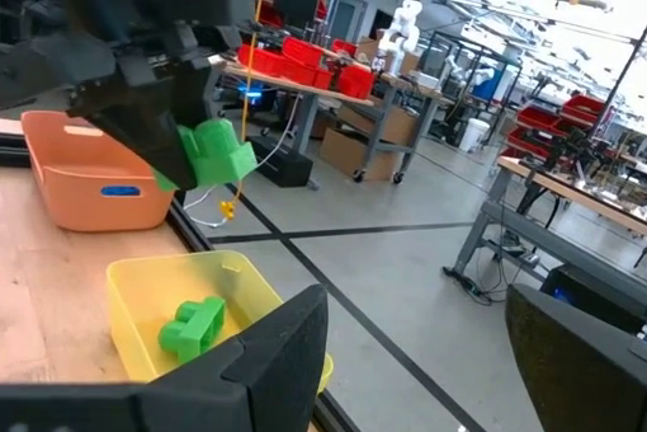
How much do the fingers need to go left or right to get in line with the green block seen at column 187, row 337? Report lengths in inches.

From here, 6.7 in left.

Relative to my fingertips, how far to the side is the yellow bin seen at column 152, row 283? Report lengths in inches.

Roughly 8.5 in left.

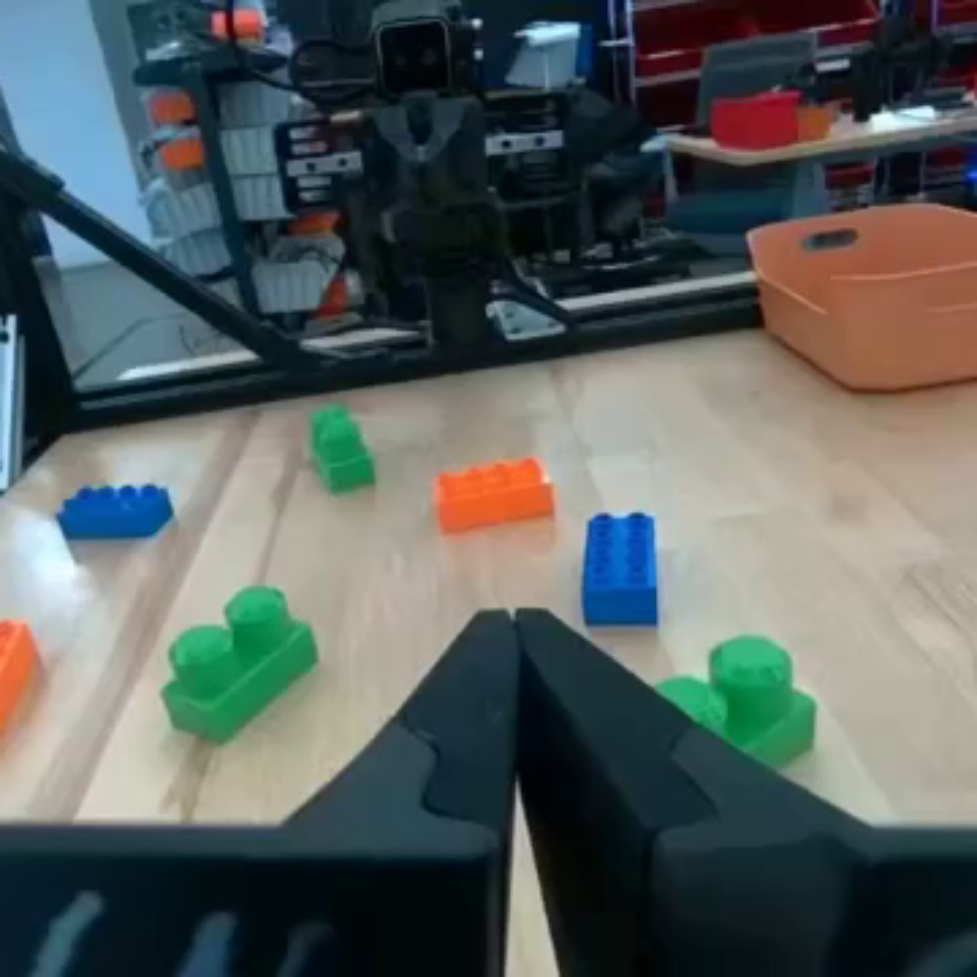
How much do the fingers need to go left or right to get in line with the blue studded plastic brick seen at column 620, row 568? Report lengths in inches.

From here, 3.0 in right.

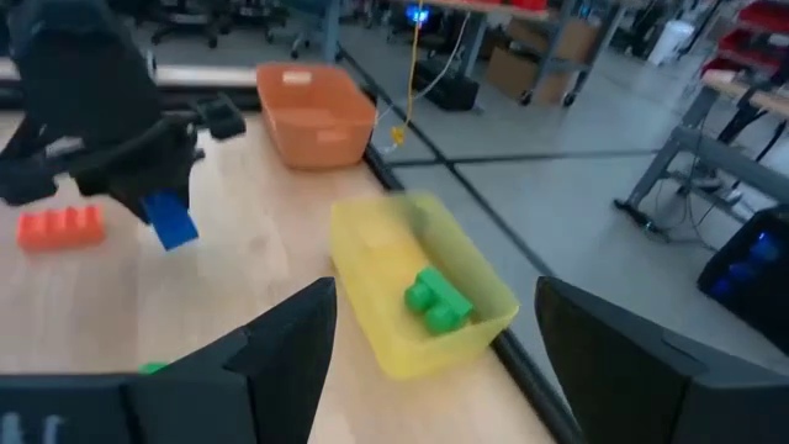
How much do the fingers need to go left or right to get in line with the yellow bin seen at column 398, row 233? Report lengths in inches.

From here, 0.4 in left.

